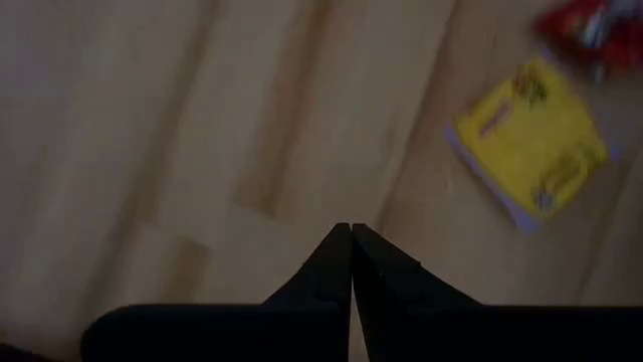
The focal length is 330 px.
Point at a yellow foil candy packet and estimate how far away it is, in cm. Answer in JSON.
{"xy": [527, 140], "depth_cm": 19.3}
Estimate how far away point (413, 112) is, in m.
0.21
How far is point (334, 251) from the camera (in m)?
0.08
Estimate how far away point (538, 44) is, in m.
0.21
